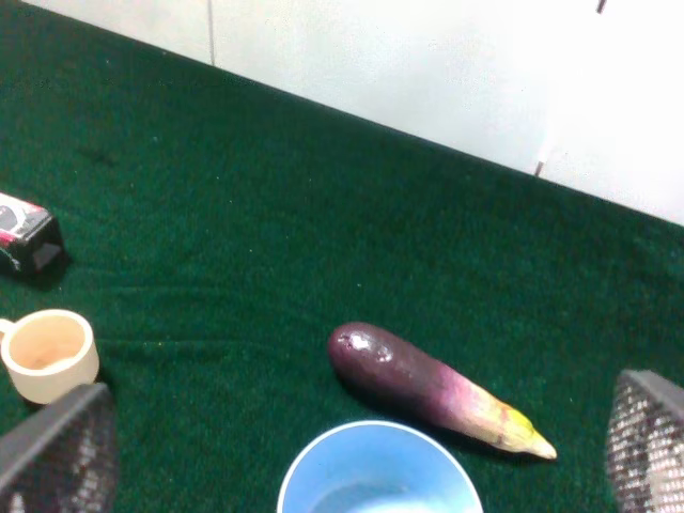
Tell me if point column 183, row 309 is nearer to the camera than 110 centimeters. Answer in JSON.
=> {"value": true}
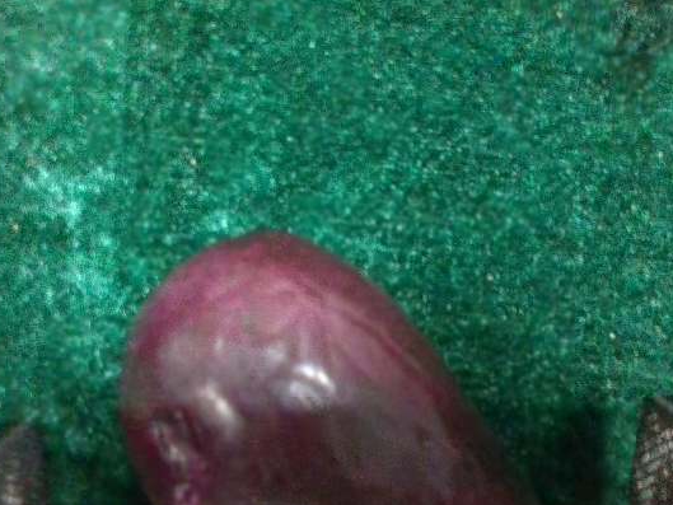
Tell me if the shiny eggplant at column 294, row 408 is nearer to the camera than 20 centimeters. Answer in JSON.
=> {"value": true}
